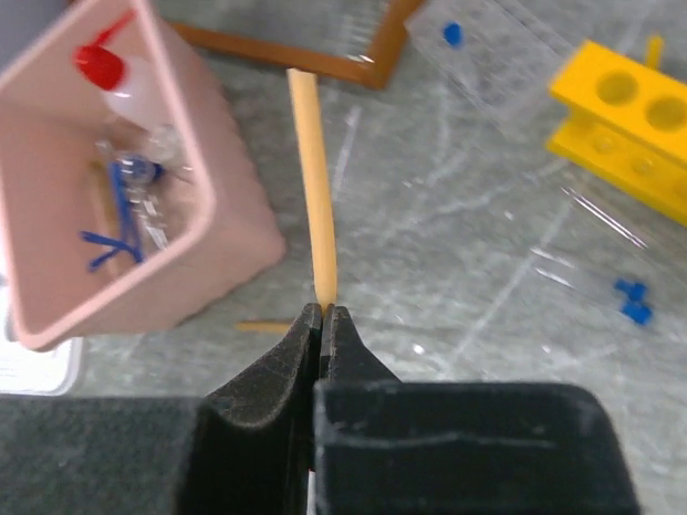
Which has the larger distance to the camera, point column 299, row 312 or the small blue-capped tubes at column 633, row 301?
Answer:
The more distant is point column 299, row 312.
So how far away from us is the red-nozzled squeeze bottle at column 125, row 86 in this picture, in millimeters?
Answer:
Somewhere near 443 mm.
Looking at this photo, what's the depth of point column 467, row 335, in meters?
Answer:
About 0.382 m from the camera.
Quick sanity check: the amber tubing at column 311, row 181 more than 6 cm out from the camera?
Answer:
Yes.
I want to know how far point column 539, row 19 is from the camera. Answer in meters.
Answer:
Point column 539, row 19 sits about 0.408 m away.
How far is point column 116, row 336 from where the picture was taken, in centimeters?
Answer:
Depth: 53.5 cm.
